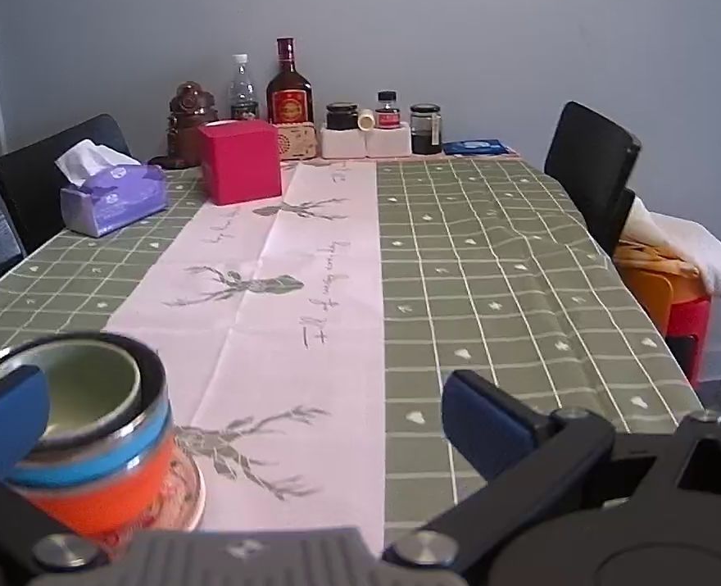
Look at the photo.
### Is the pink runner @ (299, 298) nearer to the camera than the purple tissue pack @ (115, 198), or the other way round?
The pink runner

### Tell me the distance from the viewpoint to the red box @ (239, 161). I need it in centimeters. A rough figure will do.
98 cm

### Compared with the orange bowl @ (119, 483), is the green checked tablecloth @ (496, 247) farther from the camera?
Yes

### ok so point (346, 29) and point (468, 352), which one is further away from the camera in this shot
Point (346, 29)

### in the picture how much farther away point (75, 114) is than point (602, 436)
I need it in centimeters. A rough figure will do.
124 cm

